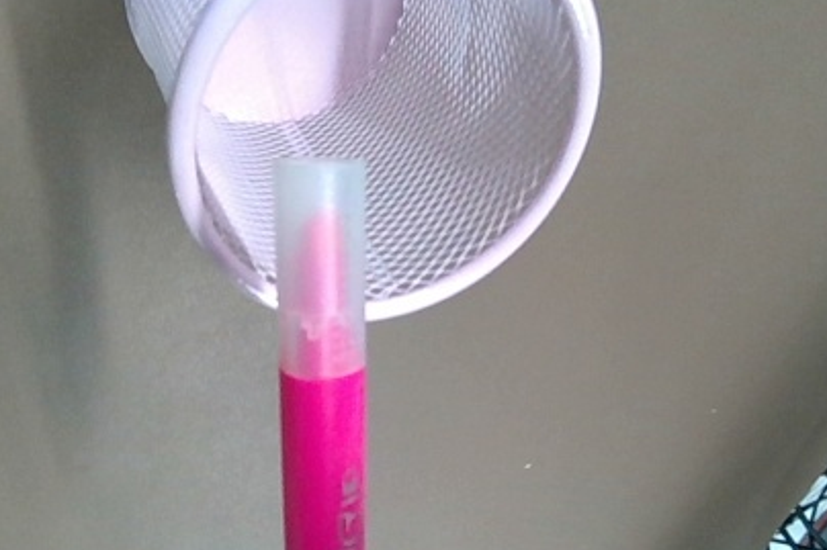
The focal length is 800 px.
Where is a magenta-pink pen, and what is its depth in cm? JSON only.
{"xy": [320, 191], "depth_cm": 12.5}
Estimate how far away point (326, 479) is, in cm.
13.8
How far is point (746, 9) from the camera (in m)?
0.293
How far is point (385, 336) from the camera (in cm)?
33.1
